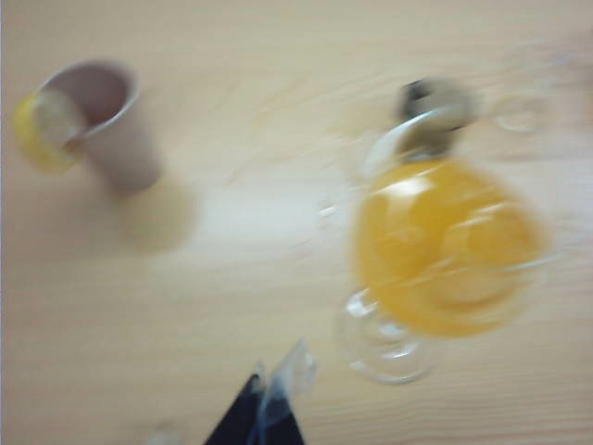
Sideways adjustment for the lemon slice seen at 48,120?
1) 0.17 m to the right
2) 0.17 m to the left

2) 0.17 m to the left

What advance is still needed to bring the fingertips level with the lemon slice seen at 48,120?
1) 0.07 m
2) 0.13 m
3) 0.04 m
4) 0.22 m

4) 0.22 m

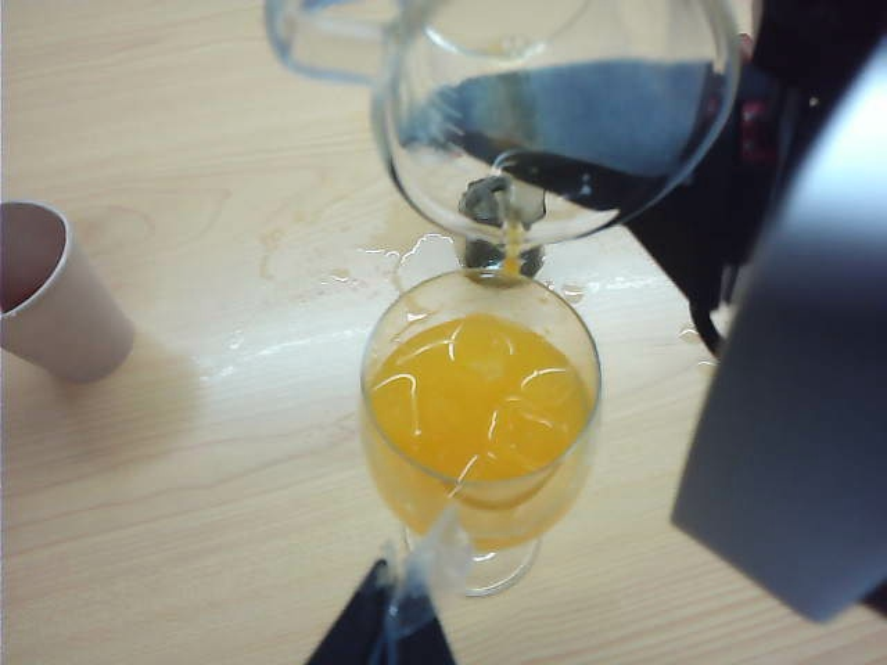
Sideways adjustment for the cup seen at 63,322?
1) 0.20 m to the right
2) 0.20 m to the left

2) 0.20 m to the left

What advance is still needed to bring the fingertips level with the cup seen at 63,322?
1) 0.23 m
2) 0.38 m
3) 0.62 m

1) 0.23 m

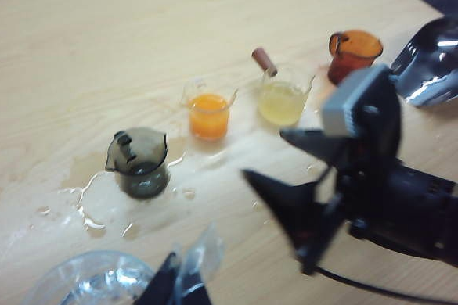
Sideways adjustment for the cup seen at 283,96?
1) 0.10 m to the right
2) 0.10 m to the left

1) 0.10 m to the right

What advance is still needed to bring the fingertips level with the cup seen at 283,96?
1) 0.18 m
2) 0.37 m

2) 0.37 m

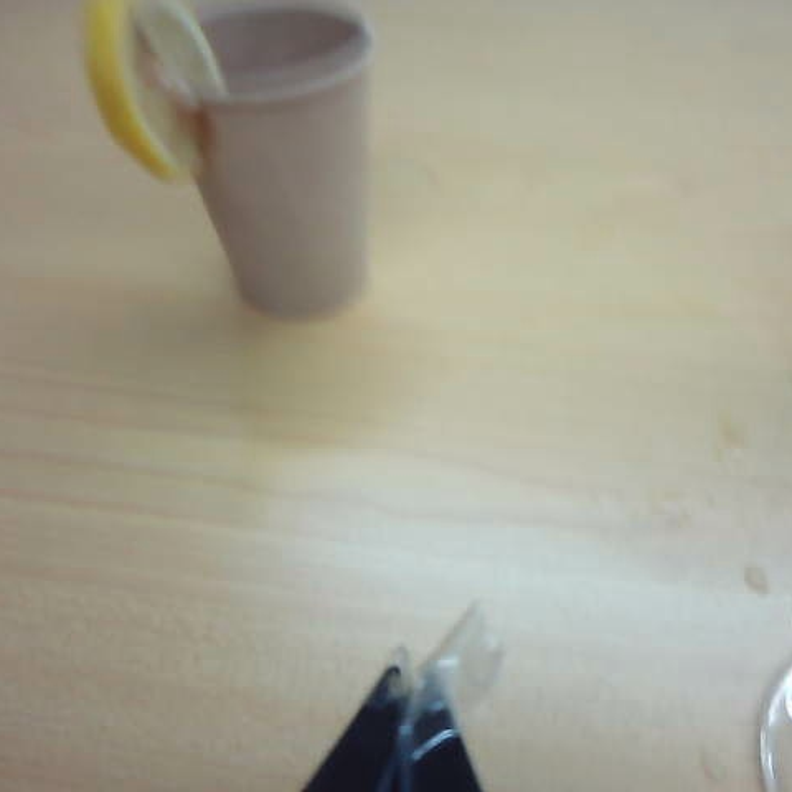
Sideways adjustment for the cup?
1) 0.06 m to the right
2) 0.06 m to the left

2) 0.06 m to the left

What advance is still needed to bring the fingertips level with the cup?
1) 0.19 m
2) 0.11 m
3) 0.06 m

1) 0.19 m

